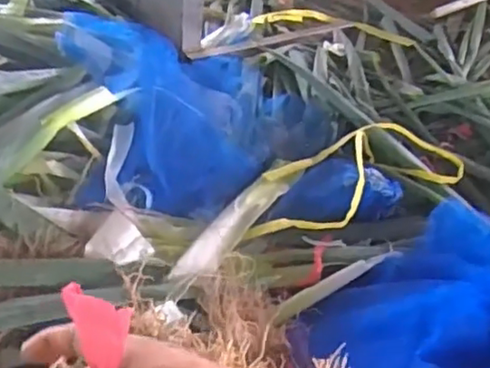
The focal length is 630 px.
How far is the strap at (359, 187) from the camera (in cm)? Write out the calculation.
Opposite edges: (241, 239), (456, 155)
Real size ≈ 32.7 cm
Size in the image = √((456 - 241)² + (239 - 155)²) = 231 px
Depth = focal length · real size / size in the image = 630 · 32.7 / 231 = 89.2 cm
